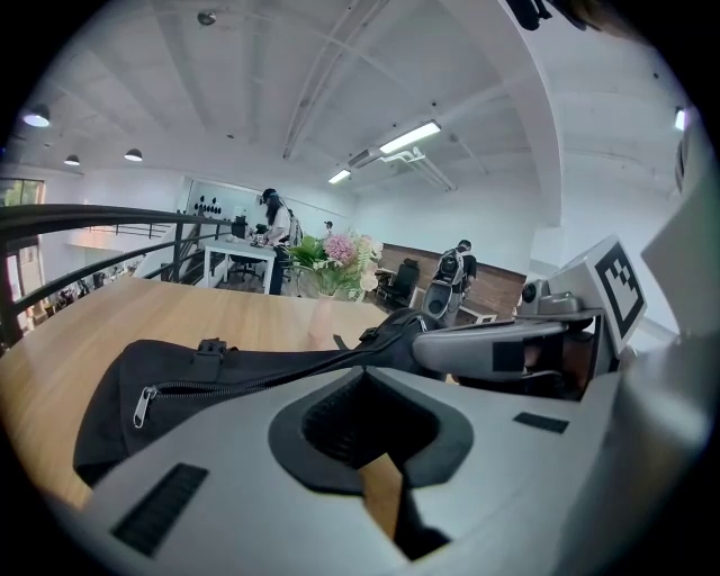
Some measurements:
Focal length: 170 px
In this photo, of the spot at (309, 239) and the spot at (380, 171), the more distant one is the spot at (380, 171).
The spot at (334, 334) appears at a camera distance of 0.52 m.
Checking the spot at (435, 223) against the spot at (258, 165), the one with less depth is the spot at (435, 223).
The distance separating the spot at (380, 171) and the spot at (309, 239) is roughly 4.16 m.
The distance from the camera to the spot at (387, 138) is 2.58 m.
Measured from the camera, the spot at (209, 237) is 1.86 m away.
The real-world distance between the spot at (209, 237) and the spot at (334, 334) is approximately 2.55 m.
